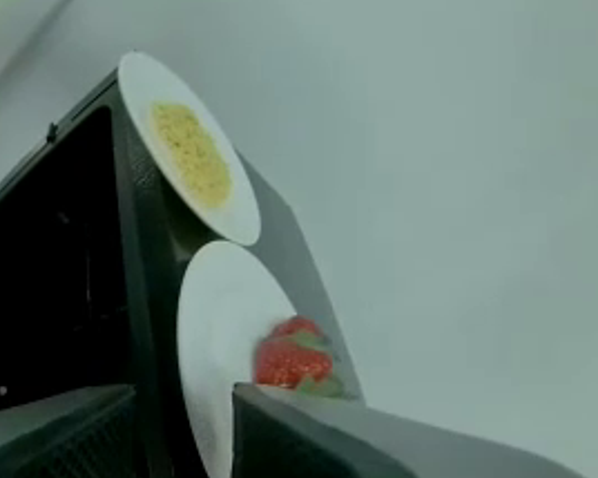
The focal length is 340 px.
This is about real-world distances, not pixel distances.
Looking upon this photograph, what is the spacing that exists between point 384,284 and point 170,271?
0.82 meters

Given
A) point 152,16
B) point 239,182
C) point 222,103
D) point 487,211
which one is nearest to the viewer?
point 239,182

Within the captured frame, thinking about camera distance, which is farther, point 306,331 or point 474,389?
point 474,389

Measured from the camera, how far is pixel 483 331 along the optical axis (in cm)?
74.1

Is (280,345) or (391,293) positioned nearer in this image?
(280,345)

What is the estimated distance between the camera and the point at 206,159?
22.5 centimetres

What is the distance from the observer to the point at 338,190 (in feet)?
2.69

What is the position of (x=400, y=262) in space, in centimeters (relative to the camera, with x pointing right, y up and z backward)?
(27.6, -6.3, -95.1)

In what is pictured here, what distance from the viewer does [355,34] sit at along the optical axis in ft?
2.00

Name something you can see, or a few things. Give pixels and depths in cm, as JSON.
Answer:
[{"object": "pasta plate", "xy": [193, 146], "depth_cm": 21.4}]

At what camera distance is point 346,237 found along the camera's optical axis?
912mm

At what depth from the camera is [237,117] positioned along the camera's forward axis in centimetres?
66.1

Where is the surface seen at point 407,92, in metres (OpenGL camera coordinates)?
(0.239, 0.300, -0.701)

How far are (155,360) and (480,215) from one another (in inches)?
37.71

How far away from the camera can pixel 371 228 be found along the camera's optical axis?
2.981 feet

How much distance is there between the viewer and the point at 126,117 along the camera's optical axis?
0.20m

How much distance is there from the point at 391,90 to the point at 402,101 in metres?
0.04

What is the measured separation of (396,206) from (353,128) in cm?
24.8
